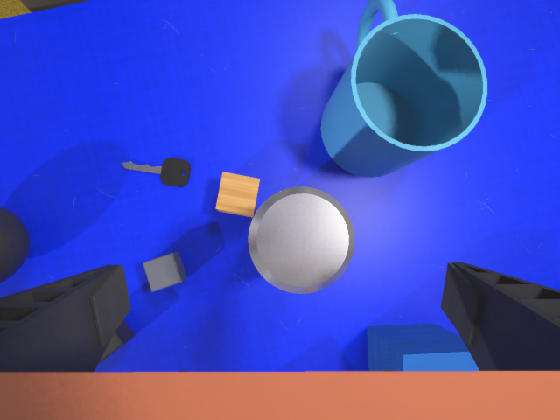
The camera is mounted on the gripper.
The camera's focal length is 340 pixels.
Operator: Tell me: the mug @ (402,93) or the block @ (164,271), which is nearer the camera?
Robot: The block is nearer.
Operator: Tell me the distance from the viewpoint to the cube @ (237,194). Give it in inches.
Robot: Roughly 10.6 in.
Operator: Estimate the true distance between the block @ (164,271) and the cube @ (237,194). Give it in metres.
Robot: Close to 0.082 m.
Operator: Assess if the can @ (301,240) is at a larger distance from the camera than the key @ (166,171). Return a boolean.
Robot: False
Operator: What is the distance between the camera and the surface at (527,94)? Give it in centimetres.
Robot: It's roughly 32.8 cm from the lens.
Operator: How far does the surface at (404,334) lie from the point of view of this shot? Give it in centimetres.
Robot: Roughly 27.3 cm.
